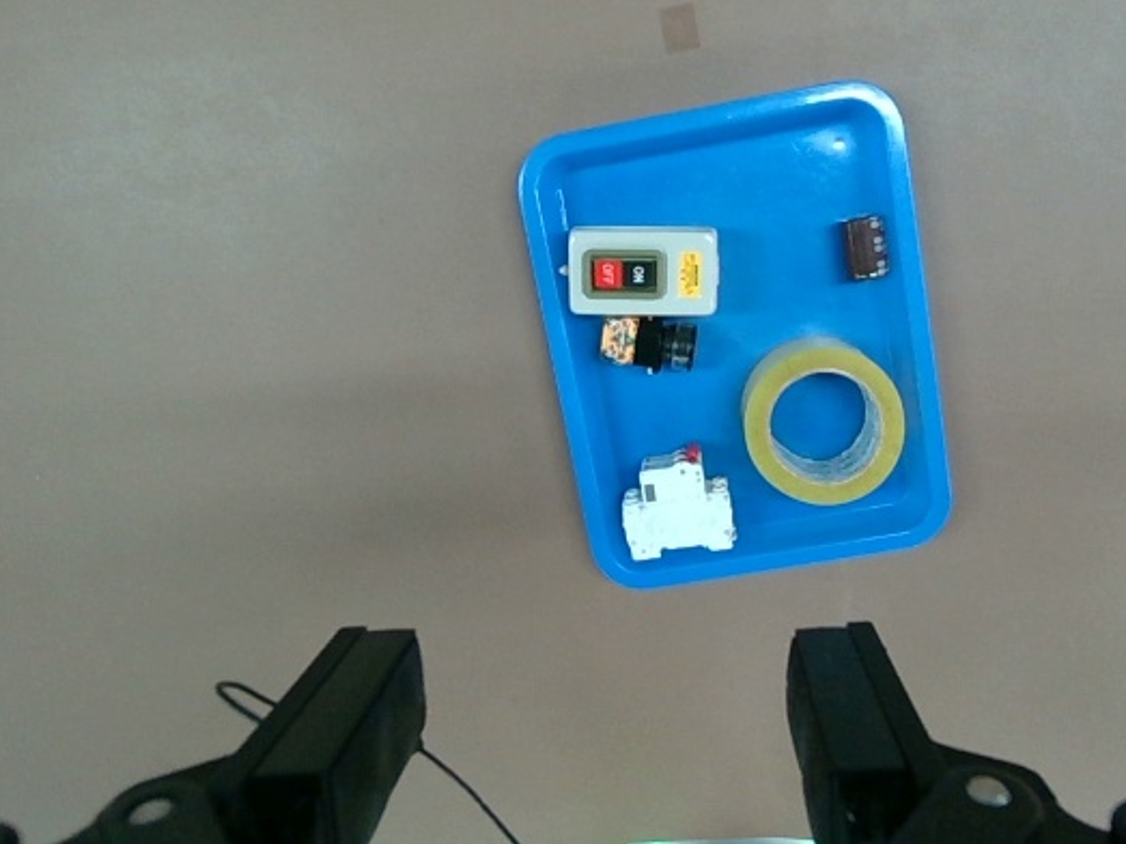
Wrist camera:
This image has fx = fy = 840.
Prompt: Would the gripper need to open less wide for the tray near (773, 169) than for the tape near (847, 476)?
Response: no

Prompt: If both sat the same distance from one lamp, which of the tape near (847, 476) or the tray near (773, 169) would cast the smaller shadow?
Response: the tape

